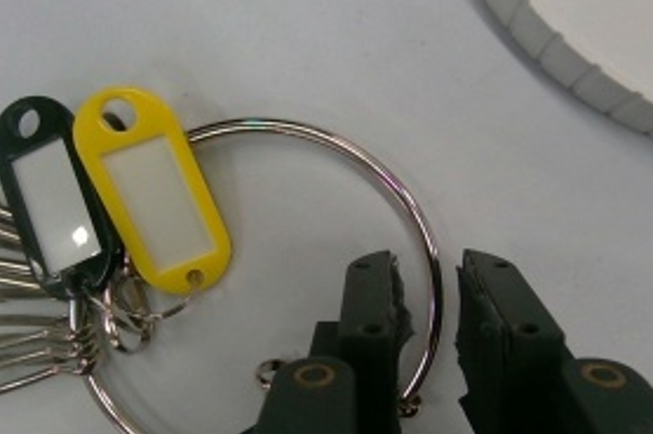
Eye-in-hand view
Operator: From the camera, how far is the yellow tag at [137, 160]? Answer in centimeters.
Robot: 11.2 cm
Operator: The yellow tag at [137, 160] — real length? Answer in centimeters.
Robot: 4.8 cm
Operator: The yellow tag at [137, 160] width? Answer in centimeters.
Robot: 2.2 cm
